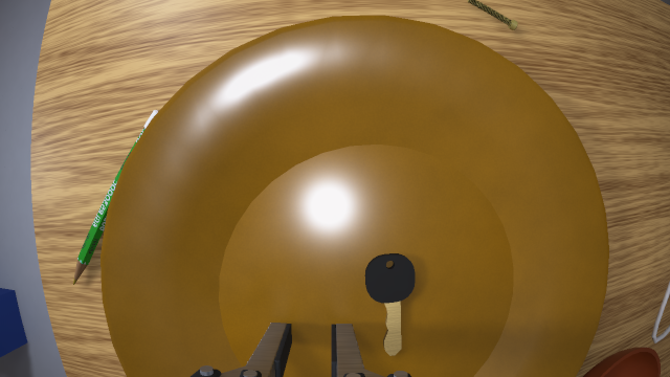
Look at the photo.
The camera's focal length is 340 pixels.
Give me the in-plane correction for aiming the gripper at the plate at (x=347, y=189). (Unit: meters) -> 0.016 metres right / 0.068 metres up
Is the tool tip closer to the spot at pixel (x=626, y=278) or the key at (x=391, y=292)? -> the key at (x=391, y=292)
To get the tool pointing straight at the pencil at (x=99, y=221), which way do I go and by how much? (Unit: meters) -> 0.109 metres left / 0.051 metres up
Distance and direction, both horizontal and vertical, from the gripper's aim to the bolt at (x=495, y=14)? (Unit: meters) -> 0.100 metres right / 0.164 metres up
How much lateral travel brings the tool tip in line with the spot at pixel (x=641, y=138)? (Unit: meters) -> 0.225 metres right
